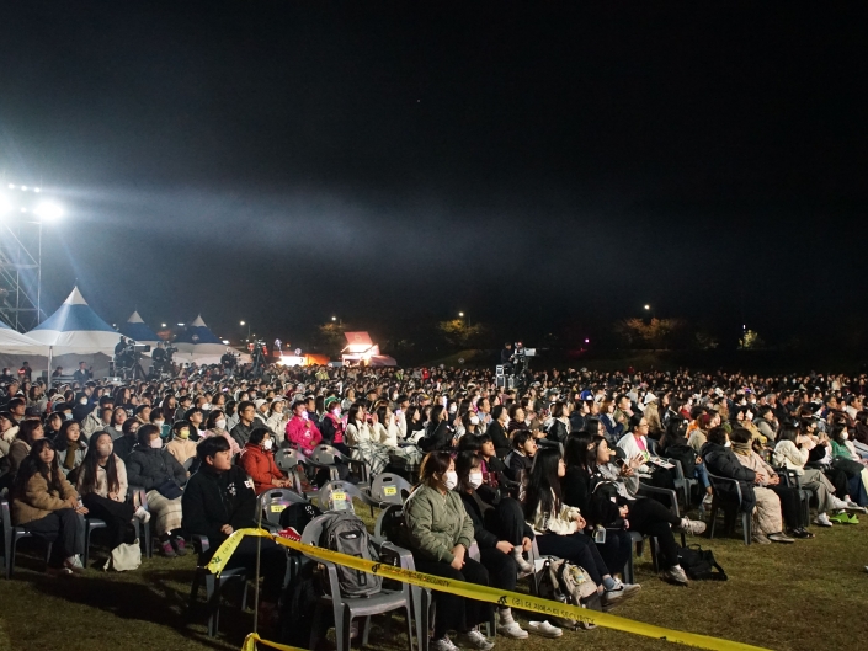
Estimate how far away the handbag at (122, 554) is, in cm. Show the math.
Endpoints: (105, 562), (141, 562)
Actual size ~ 31.4 cm
Size in pixels = 141 - 105 = 36 px
Focal length ~ 690 px
Distance from the camera = focal length * actual size / size in pixels = 690 * 31.4 / 36 = 601.8 cm
